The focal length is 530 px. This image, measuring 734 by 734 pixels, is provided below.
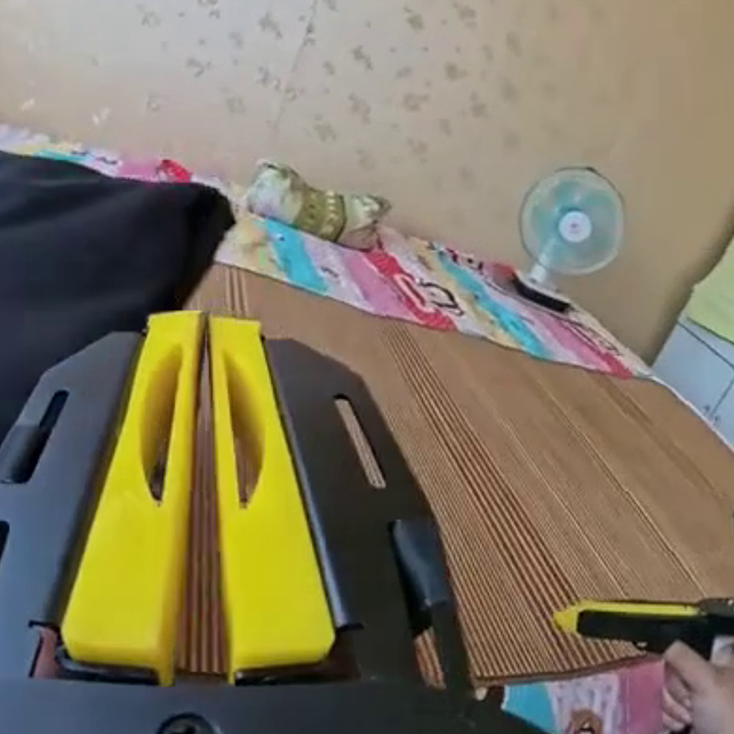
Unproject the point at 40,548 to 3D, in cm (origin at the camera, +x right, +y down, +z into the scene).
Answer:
(-4.4, 2.7, 6.3)

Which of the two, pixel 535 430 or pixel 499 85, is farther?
pixel 499 85

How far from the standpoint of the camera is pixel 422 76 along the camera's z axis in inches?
61.81

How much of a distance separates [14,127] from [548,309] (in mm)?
1778

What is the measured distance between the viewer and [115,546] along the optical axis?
0.068 m

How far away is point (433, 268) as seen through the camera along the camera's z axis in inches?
63.38

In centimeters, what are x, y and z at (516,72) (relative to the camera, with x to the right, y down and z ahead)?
(55.6, -96.1, 163.4)

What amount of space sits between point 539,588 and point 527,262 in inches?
63.05

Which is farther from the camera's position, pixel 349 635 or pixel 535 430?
pixel 535 430

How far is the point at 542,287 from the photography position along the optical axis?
1.815 m

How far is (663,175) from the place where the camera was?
1.951 metres

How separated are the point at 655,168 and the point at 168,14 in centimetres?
186.4

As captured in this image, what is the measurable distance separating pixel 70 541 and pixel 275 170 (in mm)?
1512

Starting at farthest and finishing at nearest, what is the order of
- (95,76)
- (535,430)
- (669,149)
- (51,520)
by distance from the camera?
(669,149) → (95,76) → (535,430) → (51,520)

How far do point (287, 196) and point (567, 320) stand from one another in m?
0.951

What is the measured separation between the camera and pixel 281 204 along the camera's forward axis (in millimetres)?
1416

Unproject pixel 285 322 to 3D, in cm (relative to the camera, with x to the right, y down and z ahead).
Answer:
(-13.7, -7.5, 89.5)

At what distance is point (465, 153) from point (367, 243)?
0.523 m

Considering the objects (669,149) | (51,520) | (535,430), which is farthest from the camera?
(669,149)

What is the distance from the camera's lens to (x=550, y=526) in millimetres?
689

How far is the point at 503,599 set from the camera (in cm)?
53.8

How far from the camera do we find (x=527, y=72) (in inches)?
64.61

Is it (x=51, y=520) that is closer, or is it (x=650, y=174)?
(x=51, y=520)
